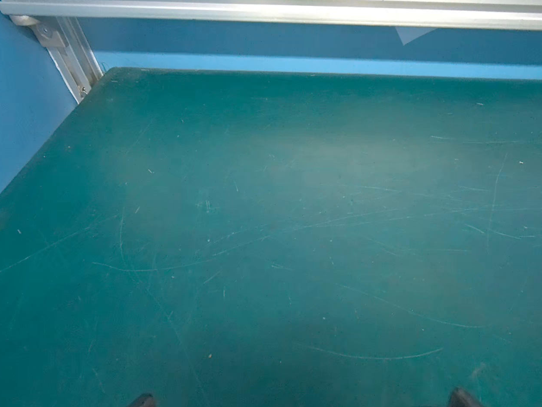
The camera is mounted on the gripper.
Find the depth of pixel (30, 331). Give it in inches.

7.1 in

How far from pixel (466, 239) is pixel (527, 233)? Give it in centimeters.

4.9 cm

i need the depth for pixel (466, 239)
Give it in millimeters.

199 mm

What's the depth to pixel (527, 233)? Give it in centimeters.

19.9 cm

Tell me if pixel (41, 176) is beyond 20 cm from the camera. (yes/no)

Yes

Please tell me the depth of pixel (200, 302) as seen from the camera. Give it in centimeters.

18.2 cm

